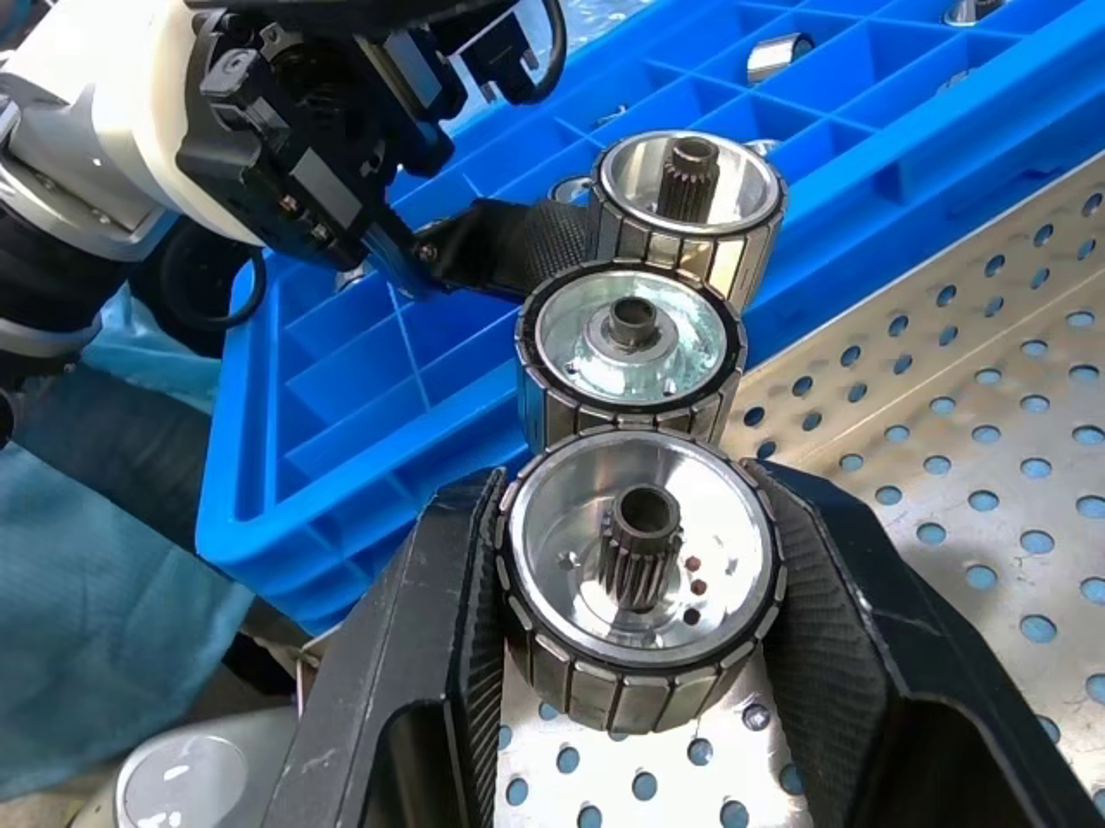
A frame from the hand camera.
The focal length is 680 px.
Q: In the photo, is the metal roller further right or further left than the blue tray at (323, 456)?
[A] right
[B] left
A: A
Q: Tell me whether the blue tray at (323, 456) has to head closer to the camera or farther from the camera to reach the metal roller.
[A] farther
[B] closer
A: B
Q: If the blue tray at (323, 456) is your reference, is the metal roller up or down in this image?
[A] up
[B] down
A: B
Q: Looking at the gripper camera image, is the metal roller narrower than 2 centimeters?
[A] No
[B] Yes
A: A
